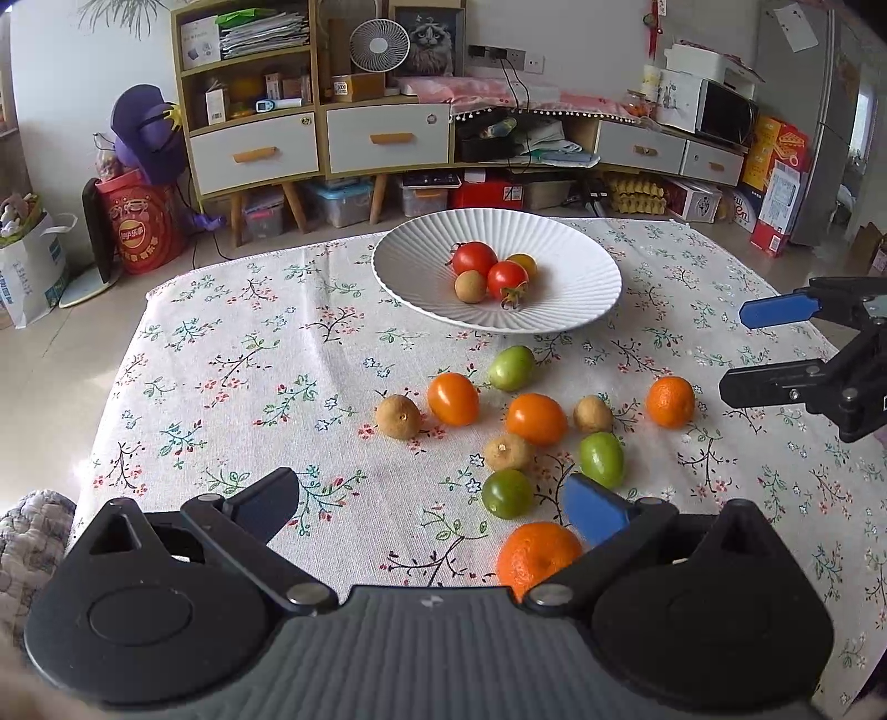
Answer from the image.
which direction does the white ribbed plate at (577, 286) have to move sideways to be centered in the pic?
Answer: left
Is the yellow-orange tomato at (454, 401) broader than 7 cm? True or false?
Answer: False
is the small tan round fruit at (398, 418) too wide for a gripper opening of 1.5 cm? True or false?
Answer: True
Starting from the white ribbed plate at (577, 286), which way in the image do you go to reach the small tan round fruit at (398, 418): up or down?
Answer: down
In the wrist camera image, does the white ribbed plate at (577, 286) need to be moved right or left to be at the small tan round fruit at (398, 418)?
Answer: left
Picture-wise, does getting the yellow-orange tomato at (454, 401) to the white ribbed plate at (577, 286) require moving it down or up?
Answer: up
